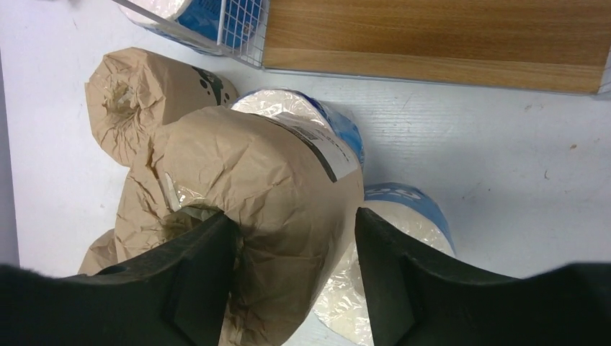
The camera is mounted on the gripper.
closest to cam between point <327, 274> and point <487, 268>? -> Closer: point <327, 274>
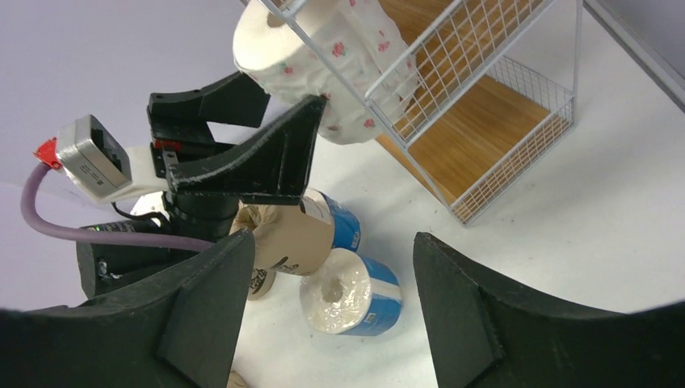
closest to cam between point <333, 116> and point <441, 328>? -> Closer: point <441, 328>
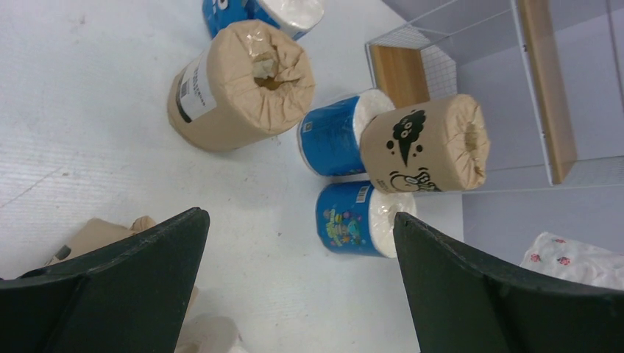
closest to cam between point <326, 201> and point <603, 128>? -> Closer: point <326, 201>
